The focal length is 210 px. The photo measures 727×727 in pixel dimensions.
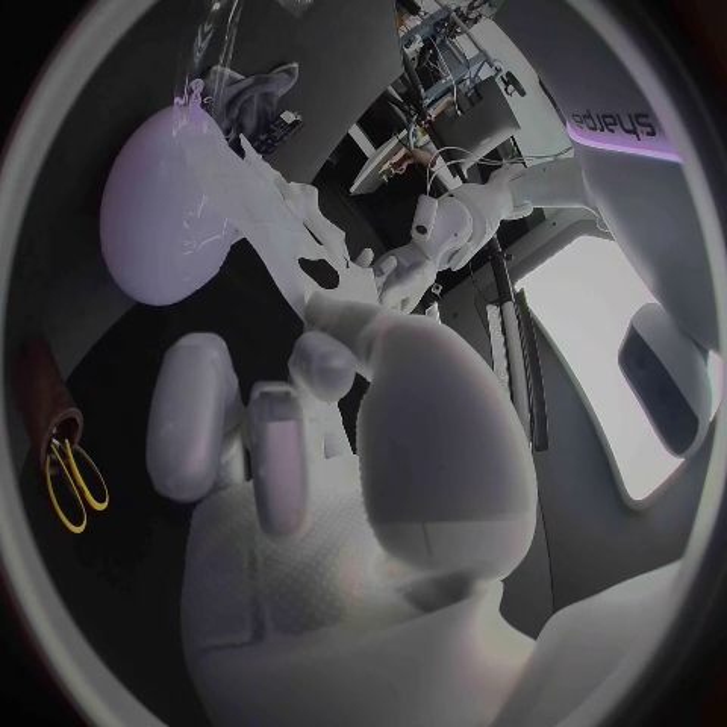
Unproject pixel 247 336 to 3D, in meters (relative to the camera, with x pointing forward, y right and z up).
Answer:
(0.766, -0.452, 0.086)

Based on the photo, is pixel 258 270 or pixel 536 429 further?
pixel 258 270

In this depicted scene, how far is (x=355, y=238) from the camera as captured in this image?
6.348 feet

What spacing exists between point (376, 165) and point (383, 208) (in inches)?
49.80

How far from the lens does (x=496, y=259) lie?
1.878ft

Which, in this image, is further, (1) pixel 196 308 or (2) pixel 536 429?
(1) pixel 196 308

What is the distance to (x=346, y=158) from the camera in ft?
6.624

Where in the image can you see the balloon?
[150, 212]

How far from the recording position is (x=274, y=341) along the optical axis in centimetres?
86.2

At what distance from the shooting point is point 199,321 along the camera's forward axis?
617 millimetres

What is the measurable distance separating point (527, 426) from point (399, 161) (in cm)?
186.7

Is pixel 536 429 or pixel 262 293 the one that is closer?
pixel 536 429

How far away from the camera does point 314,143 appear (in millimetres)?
432

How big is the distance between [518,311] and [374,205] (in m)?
2.474

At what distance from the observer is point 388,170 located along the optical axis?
1512 mm

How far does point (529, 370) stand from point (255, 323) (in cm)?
98.8

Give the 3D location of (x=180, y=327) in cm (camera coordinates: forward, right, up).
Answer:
(55.5, -62.2, 9.9)

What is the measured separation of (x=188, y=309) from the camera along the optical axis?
0.590 metres
